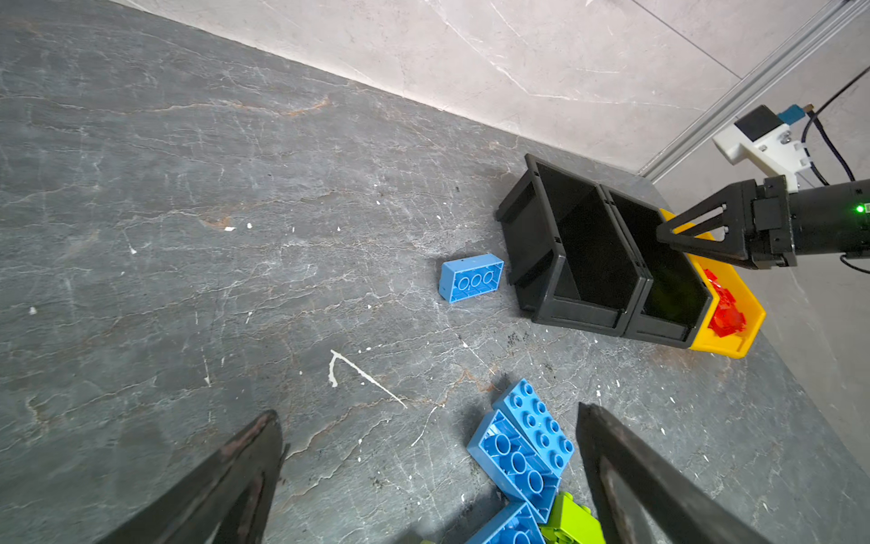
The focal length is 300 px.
**Question:** Please indicate whether the black bin at <581, 280> is to the left or right of the robot's gripper in the image.
**Answer:** Right.

**Question:** The blue brick at <509, 459> is the goal: which vertical direction on screen gets the blue lego at <469, 276> there?
**Answer:** Down.

**Question:** In the frame, is the blue lego at <469, 276> left or right of the gripper jaws?
**Answer:** Right.

**Question:** So in this frame, is the blue brick at <509, 459> off to the right or the left of the gripper?
**Answer:** Right.

**Question:** In the frame, which way do you look from the black bin at <581, 280> to find the blue brick at <509, 459>: down or up?
**Answer:** Down.

**Question:** To get to the blue brick at <509, 459>, which way along the depth axis does the black bin at <581, 280> move, closer to the camera or farther from it?
**Answer:** Closer.

